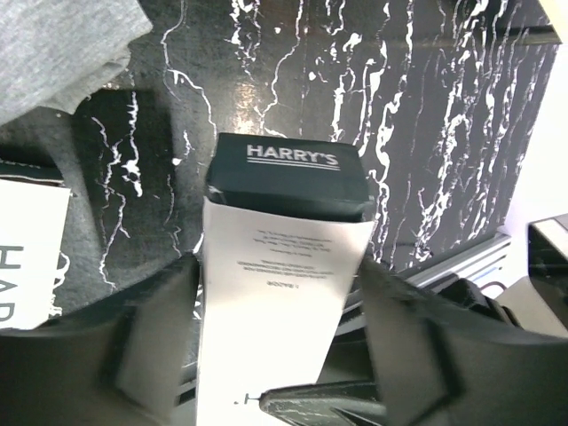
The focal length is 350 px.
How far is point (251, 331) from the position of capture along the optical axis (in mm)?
143

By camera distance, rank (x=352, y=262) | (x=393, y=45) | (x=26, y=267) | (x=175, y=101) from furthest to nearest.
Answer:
1. (x=393, y=45)
2. (x=175, y=101)
3. (x=26, y=267)
4. (x=352, y=262)

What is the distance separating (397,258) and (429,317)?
416mm

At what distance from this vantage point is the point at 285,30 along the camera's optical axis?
0.871ft

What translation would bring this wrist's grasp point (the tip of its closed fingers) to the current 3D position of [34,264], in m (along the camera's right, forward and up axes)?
(-0.136, 0.038, -0.007)

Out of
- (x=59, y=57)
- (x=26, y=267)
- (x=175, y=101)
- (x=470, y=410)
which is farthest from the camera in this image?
(x=175, y=101)

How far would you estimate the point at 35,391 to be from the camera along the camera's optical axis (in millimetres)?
55

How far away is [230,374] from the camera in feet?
0.532

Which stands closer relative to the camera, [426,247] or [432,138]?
[432,138]

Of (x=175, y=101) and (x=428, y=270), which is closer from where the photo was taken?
(x=175, y=101)

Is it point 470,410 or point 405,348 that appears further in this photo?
point 405,348

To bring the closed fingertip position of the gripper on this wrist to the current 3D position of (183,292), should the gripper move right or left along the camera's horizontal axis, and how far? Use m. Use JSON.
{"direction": "left", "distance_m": 0.035}

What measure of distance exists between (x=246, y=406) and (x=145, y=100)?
0.195 metres

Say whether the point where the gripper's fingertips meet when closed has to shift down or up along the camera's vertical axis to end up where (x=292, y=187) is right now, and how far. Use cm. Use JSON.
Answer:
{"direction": "up", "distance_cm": 2.8}

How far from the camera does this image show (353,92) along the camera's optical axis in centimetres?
32.7

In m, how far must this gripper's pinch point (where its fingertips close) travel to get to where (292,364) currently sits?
0.050

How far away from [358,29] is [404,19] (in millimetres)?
62

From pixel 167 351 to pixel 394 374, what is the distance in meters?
0.071

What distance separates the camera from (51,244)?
18.9 cm

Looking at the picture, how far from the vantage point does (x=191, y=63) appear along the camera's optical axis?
0.768 feet

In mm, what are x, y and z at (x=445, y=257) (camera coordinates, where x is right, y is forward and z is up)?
(266, 570, -69)

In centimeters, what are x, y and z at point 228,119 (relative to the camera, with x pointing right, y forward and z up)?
(-4.3, 26.3, 7.4)

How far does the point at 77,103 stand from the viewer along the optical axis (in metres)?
0.198

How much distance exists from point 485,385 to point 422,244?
478 mm

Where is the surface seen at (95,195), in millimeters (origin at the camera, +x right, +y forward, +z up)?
(-126, 228, 14)

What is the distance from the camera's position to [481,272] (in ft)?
2.223

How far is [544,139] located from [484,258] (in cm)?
23.7
